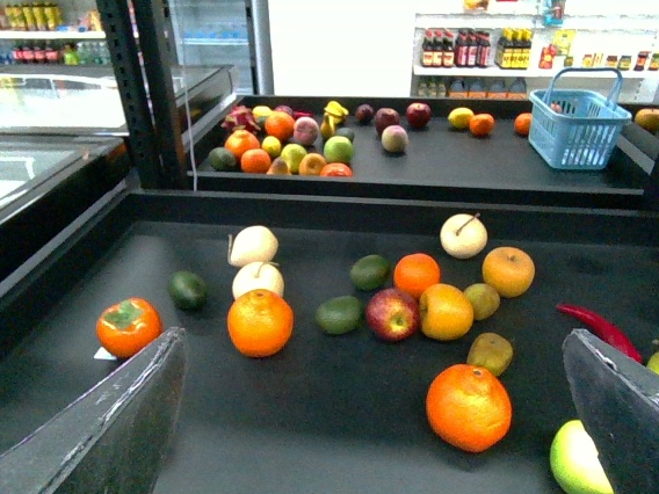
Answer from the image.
which of the point at [628, 125] and the point at [167, 175] does the camera see from farther away
Answer:
The point at [628, 125].
Not the pixel distance, the real one: how far is the point at [167, 175] from the point at [195, 249]? Say it as you would aloud.
Answer:
Nine inches.
The point at [98, 335] or the point at [79, 459], which one's closer?
Answer:
The point at [79, 459].
